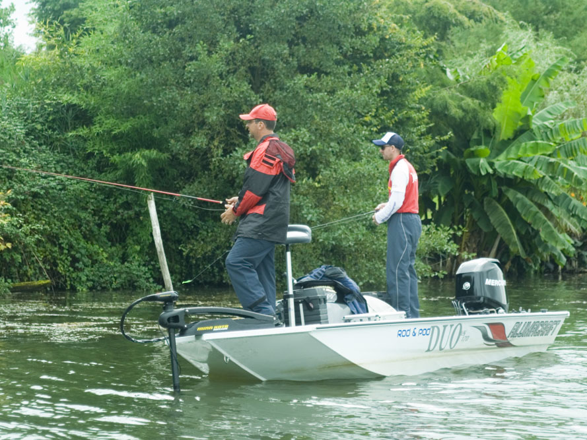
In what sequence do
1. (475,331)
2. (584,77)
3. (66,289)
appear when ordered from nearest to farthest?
1. (475,331)
2. (66,289)
3. (584,77)

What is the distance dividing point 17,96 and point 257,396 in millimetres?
28602

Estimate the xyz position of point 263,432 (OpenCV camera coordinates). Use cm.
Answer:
(-19, 134, 1103)

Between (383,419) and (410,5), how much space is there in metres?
52.1

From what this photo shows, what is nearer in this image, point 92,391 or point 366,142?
point 92,391

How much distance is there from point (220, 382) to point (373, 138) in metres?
27.9

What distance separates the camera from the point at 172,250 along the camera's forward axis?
131 ft

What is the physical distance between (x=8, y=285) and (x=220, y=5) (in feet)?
27.6

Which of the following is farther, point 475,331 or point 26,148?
point 26,148

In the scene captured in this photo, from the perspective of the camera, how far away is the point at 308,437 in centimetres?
1077

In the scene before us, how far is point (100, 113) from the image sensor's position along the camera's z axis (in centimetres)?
3962

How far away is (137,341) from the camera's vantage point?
14.6 meters

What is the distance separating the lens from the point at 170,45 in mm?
37610

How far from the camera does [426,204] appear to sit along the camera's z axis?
53.1 meters

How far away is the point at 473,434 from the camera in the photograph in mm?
10947

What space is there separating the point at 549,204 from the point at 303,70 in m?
12.1

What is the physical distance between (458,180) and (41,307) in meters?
24.6

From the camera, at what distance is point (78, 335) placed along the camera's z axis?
20.9 metres

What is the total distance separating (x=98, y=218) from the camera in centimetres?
3849

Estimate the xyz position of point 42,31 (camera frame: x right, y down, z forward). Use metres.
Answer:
(-7.11, -5.35, 49.48)

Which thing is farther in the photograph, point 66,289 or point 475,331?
point 66,289

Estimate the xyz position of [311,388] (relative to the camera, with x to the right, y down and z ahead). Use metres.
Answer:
(0.14, 1.37, 14.16)

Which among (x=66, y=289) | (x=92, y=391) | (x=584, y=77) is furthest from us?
(x=584, y=77)
